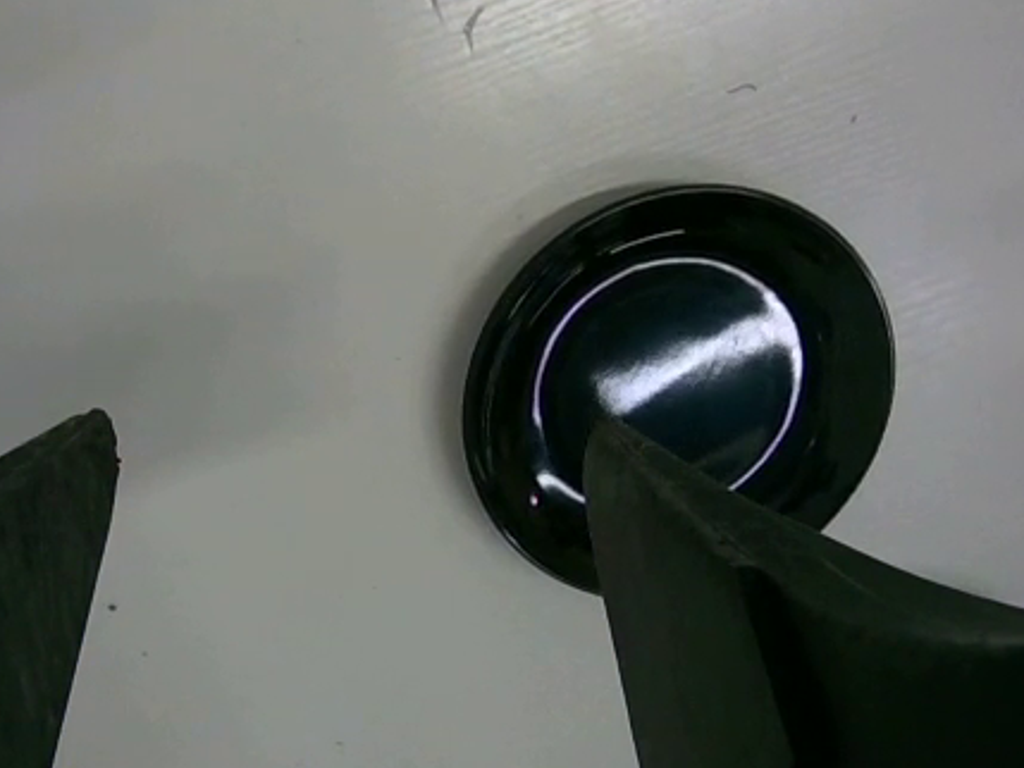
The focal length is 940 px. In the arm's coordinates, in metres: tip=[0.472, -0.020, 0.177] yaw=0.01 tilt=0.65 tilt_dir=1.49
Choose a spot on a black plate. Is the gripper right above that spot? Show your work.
Black plate: at (707, 316)
Going straight down, the gripper lands at: (334, 268)
Error right in the picture ~ 0.125 m
Error up in the picture ~ -0.018 m
Picture right, in the arm's axes = (cos(yaw), sin(yaw)) = (cos(0.01), sin(0.01)) = (1.000, 0.010)
Picture up, in the arm's axes = (-sin(yaw), cos(yaw)) = (-0.010, 1.000)
Move = error right * picture right + error up * picture up = 0.125 * (1.000, 0.010) + (-0.018) * (-0.010, 1.000) = (0.125, -0.017) m
New position = tip + move = (0.472, -0.020) + (0.125, -0.017) = (0.597, -0.037) m
Distance to move = sqrt(0.125**2 + (-0.017)**2) = 0.126 m
Lined up (within 0.02 m)? 0.126 >= 0.02, so no
